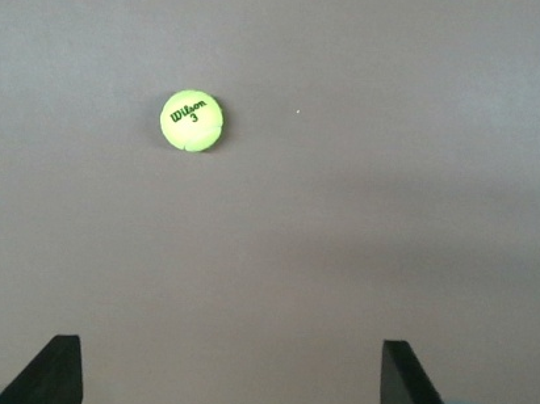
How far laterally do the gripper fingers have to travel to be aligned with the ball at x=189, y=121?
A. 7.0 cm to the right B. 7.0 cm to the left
B.
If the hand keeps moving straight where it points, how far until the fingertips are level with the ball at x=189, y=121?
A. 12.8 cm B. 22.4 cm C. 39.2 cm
C.
